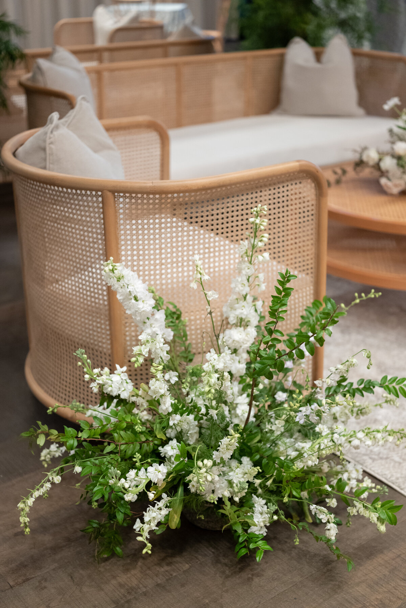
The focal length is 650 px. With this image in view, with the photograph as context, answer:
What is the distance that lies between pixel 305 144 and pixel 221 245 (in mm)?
2327

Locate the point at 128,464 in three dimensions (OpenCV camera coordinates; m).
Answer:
(-0.18, 0.39, 1.55)

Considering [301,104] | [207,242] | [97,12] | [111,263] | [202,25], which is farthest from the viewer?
[202,25]

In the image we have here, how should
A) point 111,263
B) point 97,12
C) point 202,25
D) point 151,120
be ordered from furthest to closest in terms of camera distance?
point 202,25 > point 97,12 > point 151,120 > point 111,263

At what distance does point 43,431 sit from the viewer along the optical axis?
5.01 feet

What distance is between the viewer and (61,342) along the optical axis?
201cm

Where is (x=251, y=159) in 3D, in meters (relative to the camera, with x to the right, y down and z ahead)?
(0.28, -0.82, 3.67)

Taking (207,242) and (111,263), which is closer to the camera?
(111,263)

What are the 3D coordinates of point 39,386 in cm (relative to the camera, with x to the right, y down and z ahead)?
(-55, 28, 217)

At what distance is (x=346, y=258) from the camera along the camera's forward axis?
9.31 feet

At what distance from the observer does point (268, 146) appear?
12.5 feet

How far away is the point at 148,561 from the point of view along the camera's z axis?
62.9 inches

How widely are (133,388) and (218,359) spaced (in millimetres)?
234

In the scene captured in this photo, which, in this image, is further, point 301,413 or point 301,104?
point 301,104

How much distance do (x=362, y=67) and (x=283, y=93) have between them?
63 cm

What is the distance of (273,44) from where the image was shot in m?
5.37

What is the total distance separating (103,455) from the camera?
179 cm

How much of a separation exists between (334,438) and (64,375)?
2.99 ft

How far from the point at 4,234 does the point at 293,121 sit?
208 centimetres

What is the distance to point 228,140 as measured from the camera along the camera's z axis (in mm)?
3949

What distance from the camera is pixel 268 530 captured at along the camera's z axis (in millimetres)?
1704

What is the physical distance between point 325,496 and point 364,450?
30cm

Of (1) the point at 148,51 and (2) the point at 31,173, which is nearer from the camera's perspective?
(2) the point at 31,173
